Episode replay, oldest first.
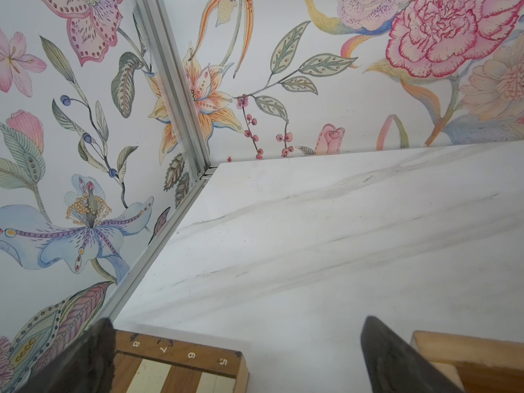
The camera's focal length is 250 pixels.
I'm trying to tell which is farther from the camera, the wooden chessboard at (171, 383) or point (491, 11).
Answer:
point (491, 11)
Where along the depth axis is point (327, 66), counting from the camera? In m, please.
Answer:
0.428
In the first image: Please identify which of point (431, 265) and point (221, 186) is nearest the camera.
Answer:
point (431, 265)
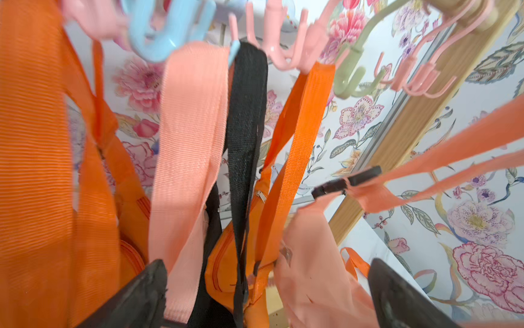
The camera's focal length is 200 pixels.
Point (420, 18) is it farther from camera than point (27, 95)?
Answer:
Yep.
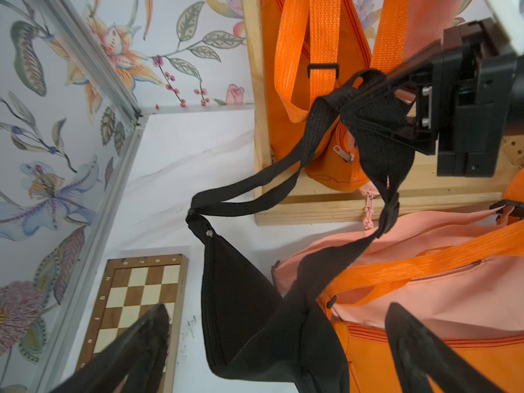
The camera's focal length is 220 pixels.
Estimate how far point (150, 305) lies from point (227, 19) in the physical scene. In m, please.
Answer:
0.500
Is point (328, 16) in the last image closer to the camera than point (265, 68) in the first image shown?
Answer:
Yep.
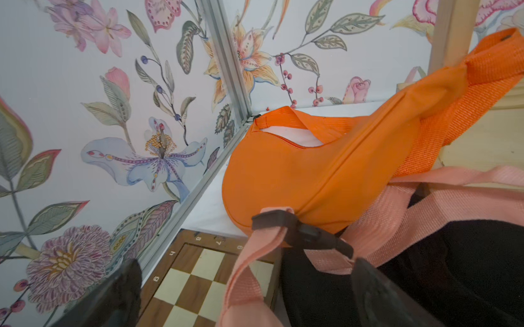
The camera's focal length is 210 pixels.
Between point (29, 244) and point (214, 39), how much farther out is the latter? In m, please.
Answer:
0.253
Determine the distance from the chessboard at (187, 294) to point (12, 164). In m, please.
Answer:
0.216
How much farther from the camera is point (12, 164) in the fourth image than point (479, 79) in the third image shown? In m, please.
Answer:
0.102
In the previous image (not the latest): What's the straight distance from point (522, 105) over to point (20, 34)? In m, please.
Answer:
0.617
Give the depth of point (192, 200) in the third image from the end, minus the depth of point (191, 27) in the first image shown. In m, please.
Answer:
-0.273
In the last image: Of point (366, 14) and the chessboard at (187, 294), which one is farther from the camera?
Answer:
point (366, 14)
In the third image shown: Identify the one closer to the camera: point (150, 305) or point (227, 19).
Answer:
point (150, 305)
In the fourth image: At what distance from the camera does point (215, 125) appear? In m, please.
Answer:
0.496
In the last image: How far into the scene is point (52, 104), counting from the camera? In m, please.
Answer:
0.225
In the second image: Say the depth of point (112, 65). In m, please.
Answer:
0.320
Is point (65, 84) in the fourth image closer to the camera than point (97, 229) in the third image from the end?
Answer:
Nope.
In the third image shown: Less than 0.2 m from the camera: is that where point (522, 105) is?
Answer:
Yep.
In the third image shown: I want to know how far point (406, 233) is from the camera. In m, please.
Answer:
0.357
